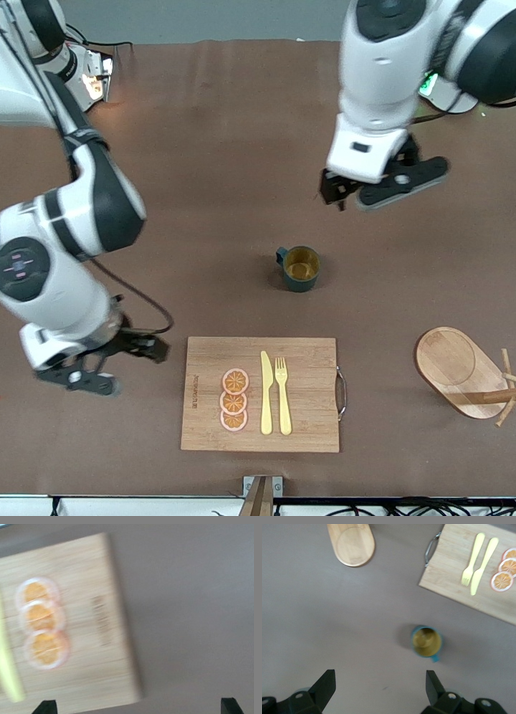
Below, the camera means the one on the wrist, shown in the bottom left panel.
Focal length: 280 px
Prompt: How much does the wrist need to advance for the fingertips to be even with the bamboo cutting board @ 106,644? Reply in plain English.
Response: Roughly 22.2 cm ahead of the tips.

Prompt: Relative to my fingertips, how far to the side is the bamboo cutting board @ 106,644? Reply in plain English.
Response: Roughly 5.9 cm left for the bamboo cutting board @ 106,644.

